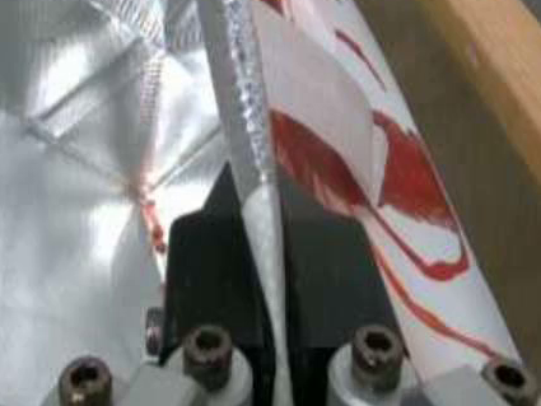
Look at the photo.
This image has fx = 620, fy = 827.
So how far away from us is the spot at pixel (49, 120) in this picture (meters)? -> Roughly 0.296 m
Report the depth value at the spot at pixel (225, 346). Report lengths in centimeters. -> Roughly 9.4 cm
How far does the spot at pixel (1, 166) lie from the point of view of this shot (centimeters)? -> Roughly 28.5 cm
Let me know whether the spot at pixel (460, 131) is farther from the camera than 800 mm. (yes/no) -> Yes
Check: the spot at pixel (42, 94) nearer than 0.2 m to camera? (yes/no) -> No
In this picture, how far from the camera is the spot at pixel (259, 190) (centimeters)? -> Roughly 10.9 cm
